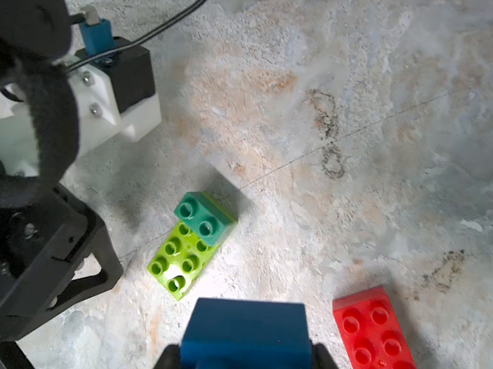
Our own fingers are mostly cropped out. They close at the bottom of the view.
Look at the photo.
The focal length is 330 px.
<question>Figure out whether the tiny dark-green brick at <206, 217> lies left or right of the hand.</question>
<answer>Left.</answer>
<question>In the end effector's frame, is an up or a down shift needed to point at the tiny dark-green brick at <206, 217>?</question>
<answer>Down.</answer>
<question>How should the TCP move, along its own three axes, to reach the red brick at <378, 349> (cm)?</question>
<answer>7.6 cm right, 7.3 cm down and 6.0 cm forward.</answer>
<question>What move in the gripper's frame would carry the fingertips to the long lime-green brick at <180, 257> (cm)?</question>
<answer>3.9 cm left, 5.5 cm down and 10.9 cm forward.</answer>
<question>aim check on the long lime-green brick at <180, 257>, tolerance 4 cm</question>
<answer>No.</answer>
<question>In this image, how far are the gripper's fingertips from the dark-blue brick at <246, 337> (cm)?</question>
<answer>1.4 cm.</answer>
